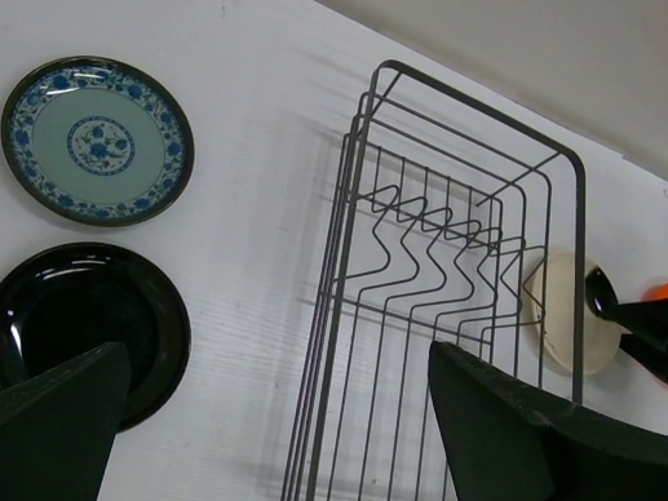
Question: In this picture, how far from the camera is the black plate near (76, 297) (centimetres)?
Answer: Looks like 39.4 centimetres.

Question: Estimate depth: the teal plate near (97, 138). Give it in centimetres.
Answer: 42.5 centimetres from the camera.

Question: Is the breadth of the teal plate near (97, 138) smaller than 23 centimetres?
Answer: yes

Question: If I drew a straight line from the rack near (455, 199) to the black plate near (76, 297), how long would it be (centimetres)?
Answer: Looks like 41.5 centimetres.

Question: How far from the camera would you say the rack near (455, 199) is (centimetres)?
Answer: About 57.8 centimetres.

